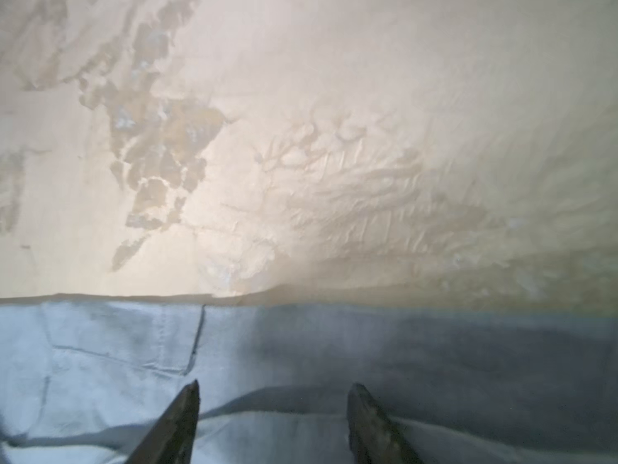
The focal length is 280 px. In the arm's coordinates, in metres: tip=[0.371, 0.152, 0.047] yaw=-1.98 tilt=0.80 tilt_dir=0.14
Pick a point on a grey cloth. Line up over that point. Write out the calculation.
Grey cloth: pixel (531, 406)
Where the gripper would land: (299, 385)
Offset right in the picture ≈ 0.074 m
Offset up in the picture ≈ 0.003 m
Picture right, in the arm's axes = (cos(yaw), sin(yaw)) = (cos(-1.98), sin(-1.98)) = (-0.398, -0.917)
Picture up, in the arm's axes = (-sin(yaw), cos(yaw)) = (0.917, -0.398)
Move = offset right · picture right + offset up · picture up = 0.074 · (-0.398, -0.917) + 0.003 · (0.917, -0.398) = (-0.027, -0.069) m
Goal = tip + move = (0.371, 0.152) + (-0.027, -0.069) = (0.344, 0.083) m
Length of the move = √((-0.027)² + (-0.069)²) = 0.074 m
Lined up to begin with (within 0.02 m)? 0.074 ≥ 0.02, so no
